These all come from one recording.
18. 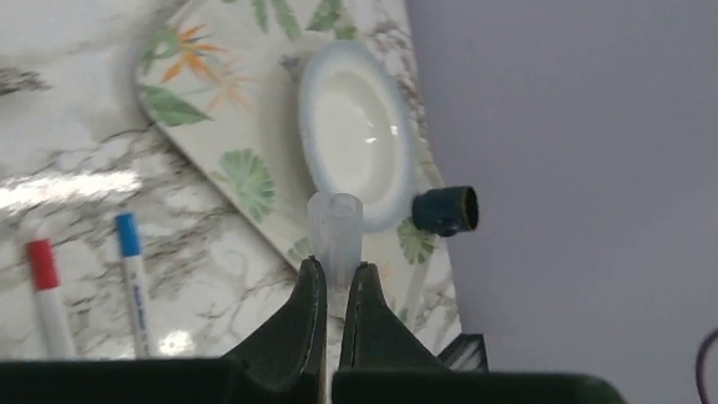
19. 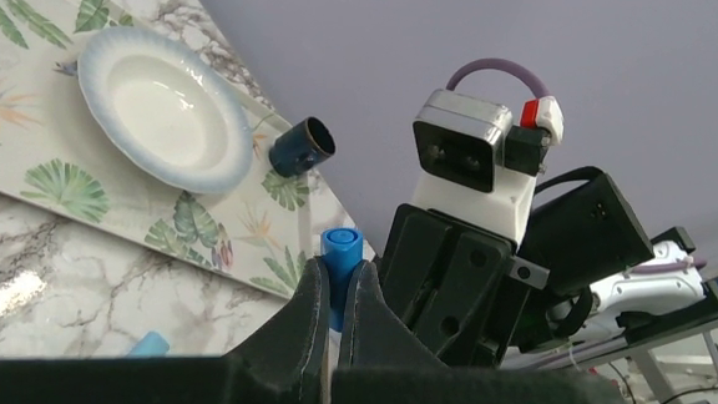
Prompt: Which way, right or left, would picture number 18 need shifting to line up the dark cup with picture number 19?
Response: left

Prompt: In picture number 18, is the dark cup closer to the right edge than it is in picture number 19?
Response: yes

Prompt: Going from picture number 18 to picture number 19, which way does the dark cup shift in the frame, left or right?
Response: left

